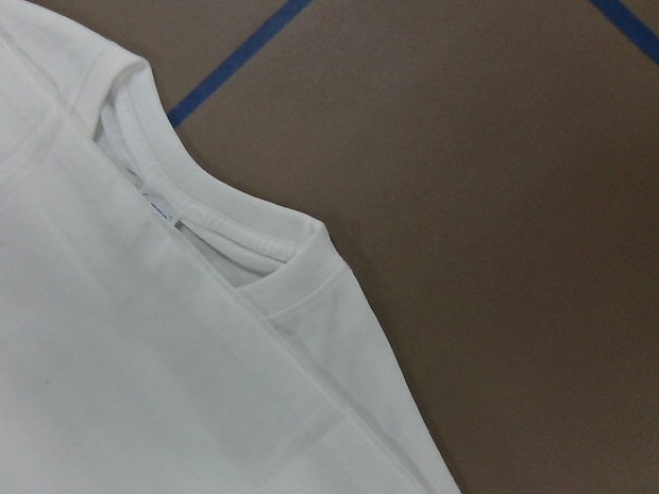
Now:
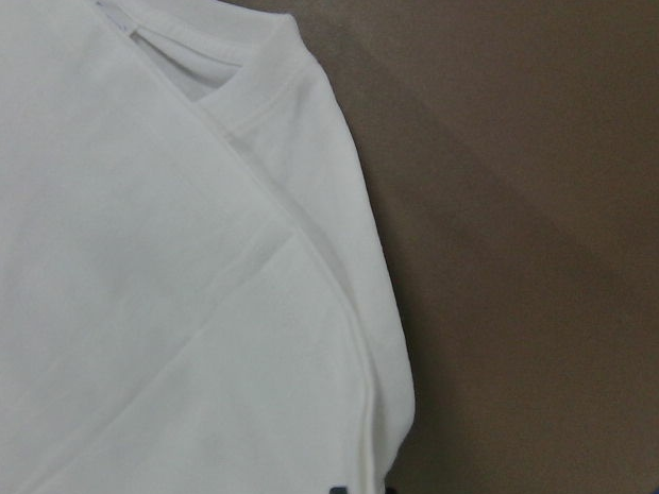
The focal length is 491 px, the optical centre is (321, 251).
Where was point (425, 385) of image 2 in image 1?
out of view
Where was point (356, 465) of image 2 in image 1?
out of view
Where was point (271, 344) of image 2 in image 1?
out of view
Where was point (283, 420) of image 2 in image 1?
out of view
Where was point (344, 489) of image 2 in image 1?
out of view
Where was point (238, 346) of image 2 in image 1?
out of view
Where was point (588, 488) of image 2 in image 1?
out of view
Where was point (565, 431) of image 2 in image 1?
out of view
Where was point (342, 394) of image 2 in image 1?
out of view
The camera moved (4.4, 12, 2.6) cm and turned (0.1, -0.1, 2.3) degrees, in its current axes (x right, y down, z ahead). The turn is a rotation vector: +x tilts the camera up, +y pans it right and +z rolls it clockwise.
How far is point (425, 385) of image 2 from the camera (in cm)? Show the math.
Match in image 1: out of view, so can't triangulate
Depth ≈ 20.5 cm
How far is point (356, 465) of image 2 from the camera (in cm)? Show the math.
Match in image 1: out of view, so can't triangulate
Depth ≈ 16.3 cm
